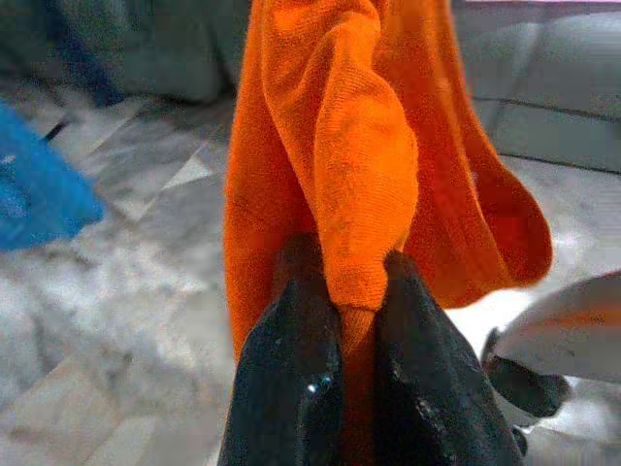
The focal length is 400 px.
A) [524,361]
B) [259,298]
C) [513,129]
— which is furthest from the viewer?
[513,129]

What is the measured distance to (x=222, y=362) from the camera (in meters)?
0.82

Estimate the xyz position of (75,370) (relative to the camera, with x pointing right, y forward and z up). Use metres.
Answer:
(-0.505, 0.826, -0.288)

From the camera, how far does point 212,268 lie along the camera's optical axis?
936mm

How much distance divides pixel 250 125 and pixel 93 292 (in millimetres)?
965

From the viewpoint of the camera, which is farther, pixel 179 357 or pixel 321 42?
pixel 179 357

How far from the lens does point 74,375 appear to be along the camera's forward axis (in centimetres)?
82.0

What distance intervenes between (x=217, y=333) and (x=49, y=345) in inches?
14.78

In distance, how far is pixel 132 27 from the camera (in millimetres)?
981

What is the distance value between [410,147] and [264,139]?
0.04m

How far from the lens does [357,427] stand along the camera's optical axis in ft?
0.21

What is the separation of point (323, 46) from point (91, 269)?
1020 mm

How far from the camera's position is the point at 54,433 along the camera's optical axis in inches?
30.33

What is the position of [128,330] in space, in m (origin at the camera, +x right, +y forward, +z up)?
(-0.408, 0.864, -0.213)

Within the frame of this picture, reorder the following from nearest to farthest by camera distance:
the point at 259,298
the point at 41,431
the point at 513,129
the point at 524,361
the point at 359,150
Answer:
the point at 359,150, the point at 259,298, the point at 524,361, the point at 41,431, the point at 513,129

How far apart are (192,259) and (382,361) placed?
93.9 cm

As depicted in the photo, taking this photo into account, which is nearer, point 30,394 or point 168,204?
point 30,394

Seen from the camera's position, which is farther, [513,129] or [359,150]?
[513,129]

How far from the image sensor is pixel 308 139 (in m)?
0.09

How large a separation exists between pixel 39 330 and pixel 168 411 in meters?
0.37

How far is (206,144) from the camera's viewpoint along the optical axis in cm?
115.7

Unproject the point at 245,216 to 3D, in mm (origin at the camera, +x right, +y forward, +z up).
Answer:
(-18, 103, 5)

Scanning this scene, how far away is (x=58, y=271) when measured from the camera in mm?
948
